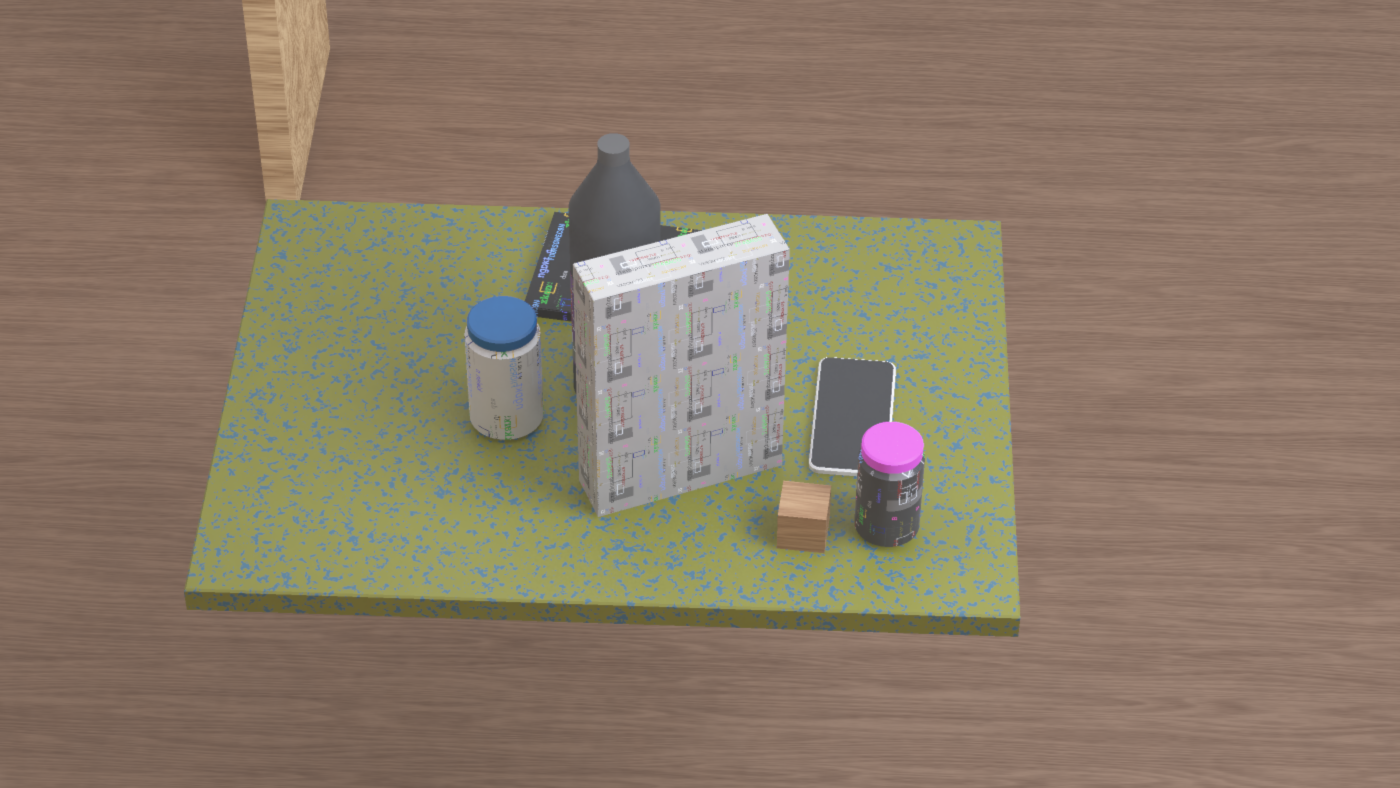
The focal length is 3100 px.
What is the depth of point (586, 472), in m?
2.976
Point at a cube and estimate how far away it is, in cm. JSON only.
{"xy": [803, 516], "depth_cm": 291.8}
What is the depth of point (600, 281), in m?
2.799
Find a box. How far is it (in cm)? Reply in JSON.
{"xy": [680, 363], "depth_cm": 287.9}
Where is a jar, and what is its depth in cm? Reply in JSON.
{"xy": [889, 484], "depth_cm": 288.6}
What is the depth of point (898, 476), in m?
2.883
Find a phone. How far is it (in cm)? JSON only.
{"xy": [848, 411], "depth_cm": 307.4}
